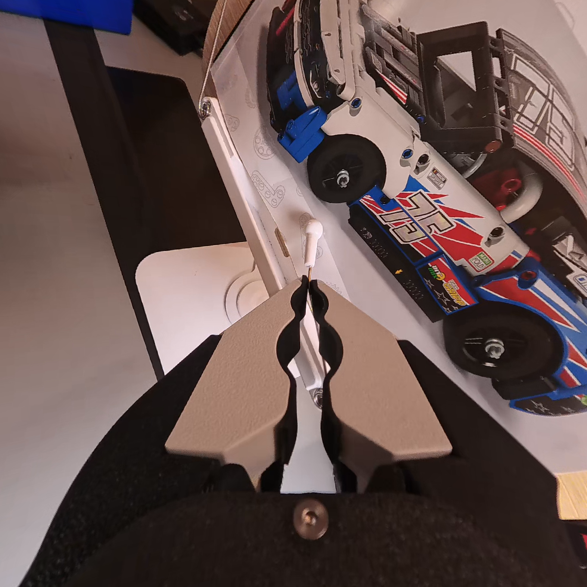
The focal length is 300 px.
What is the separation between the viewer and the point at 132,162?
1.147ft

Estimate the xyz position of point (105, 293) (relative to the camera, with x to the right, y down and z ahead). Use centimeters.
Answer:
(-17.0, 0.1, 28.6)

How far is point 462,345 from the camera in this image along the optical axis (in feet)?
0.381

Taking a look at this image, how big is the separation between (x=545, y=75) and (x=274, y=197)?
0.120 m

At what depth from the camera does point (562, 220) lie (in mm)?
97

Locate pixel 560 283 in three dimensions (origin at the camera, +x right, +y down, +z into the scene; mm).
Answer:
(91, -3, 97)

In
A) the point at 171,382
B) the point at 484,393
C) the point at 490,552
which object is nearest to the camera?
the point at 490,552

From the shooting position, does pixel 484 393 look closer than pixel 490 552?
No

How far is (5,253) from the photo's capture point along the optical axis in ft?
0.879

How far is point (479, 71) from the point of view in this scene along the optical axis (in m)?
0.109

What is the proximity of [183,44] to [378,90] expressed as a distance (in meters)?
0.432

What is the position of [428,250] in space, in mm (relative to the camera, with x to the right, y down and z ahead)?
(58, -18, 127)

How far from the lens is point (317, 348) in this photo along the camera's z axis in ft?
0.519

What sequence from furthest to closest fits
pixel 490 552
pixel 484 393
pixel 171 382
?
pixel 484 393, pixel 171 382, pixel 490 552

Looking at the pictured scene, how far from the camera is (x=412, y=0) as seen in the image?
0.122 metres

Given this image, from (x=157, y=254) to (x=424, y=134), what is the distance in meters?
0.272

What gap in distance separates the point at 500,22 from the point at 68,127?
0.388m

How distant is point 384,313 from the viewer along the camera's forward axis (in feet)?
0.446

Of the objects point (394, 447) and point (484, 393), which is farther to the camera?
point (484, 393)

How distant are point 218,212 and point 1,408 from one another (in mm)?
260

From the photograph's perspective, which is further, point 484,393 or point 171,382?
point 484,393

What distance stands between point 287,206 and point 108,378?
0.703 ft

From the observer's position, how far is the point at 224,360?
87mm
